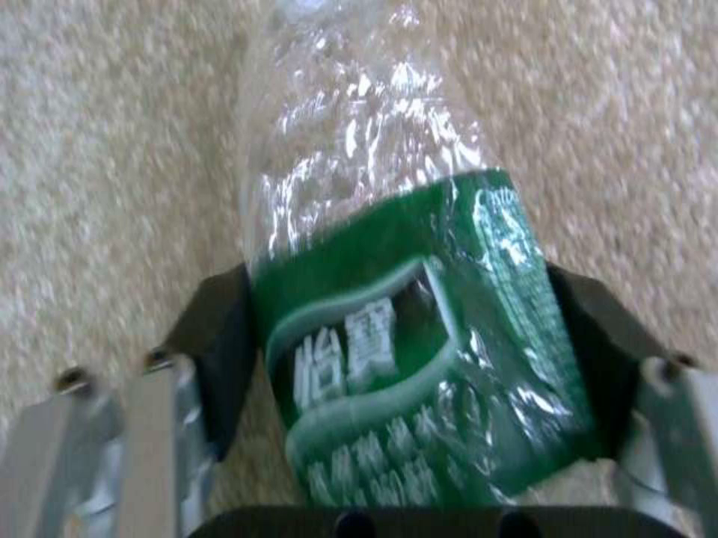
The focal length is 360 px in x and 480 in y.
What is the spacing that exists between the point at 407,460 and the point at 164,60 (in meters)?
0.146

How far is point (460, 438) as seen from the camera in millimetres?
83

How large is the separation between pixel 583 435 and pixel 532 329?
0.89 inches

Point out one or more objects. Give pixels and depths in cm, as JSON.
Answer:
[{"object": "small green-labelled bottle", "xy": [404, 335], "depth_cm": 8.8}]

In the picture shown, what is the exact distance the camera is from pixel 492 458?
8.4 centimetres

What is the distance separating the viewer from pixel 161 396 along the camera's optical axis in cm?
7.3

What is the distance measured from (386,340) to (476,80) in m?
0.079

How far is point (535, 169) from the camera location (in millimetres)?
116

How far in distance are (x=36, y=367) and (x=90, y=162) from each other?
59 millimetres

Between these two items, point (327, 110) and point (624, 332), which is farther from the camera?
point (327, 110)

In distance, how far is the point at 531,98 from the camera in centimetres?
12.0

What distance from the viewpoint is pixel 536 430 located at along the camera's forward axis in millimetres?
87

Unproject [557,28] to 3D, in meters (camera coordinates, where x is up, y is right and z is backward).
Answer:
(0.062, 0.068, -0.124)

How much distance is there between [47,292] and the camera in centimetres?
12.8

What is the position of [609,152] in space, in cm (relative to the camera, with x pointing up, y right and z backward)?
(2.8, 7.9, -11.5)

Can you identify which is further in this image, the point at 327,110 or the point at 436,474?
the point at 327,110

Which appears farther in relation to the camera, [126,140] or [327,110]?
[126,140]

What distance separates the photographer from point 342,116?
0.108 meters
